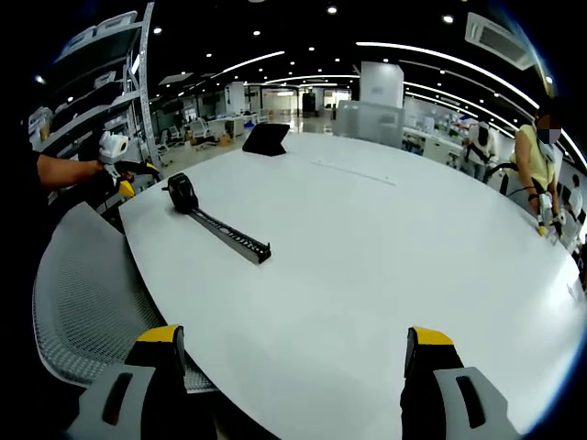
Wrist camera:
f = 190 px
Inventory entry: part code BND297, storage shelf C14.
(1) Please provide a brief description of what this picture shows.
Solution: A wide-angle view shows a white tabletop with a few dark objects on it in a large office or workshop, with people holding devices at either side and gripper fingers at the lower edge.
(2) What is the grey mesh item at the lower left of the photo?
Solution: A mesh-backed chair
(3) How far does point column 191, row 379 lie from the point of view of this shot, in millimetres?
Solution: 133
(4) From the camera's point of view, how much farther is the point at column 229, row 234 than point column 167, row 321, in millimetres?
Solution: 121
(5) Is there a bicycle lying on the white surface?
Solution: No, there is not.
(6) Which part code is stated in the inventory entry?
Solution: The part code stated is BND297.
